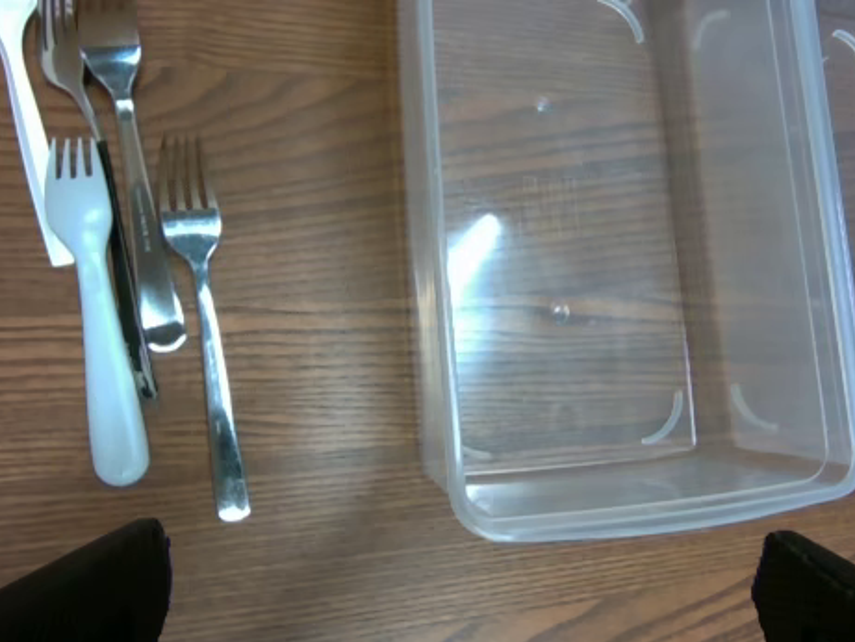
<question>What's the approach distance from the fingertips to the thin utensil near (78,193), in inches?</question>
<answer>7.6 in</answer>
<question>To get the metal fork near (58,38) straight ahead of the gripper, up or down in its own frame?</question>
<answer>Up</answer>
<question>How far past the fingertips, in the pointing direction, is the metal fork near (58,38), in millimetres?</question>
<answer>235 mm</answer>
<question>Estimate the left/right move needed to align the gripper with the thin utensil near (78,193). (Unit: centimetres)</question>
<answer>Left 17.0 cm</answer>
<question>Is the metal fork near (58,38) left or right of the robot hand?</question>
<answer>Left</answer>
